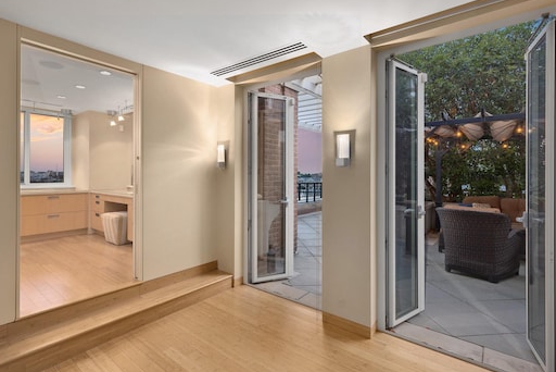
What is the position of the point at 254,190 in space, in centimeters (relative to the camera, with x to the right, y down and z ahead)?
(-33, 7, 397)

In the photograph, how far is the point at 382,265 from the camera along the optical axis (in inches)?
108

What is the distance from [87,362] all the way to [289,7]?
10.3 feet

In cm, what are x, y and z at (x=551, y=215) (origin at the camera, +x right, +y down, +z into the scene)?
(187, 20, 206)

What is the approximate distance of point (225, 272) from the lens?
12.9 ft

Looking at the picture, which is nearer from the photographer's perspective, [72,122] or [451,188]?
[72,122]

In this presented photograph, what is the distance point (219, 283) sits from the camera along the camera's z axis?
365 cm

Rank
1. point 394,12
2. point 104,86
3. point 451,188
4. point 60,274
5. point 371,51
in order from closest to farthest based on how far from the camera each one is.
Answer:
point 394,12 → point 371,51 → point 60,274 → point 104,86 → point 451,188

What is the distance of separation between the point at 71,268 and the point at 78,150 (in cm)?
346

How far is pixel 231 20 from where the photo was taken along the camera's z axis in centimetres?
230

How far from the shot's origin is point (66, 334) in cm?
235

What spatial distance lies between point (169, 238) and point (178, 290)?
0.62m

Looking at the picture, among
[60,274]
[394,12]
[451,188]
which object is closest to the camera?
[394,12]

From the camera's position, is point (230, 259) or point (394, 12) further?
point (230, 259)

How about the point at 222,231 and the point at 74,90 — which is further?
the point at 74,90

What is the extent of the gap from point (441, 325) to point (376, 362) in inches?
38.2

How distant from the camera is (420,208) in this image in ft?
10.1

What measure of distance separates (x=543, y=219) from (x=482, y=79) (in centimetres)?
647

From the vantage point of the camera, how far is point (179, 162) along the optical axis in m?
3.59

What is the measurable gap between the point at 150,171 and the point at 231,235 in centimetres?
131

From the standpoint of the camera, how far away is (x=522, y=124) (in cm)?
557

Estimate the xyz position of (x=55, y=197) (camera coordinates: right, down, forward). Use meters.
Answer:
(-4.27, 0.22, 5.45)

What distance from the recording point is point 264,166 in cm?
403
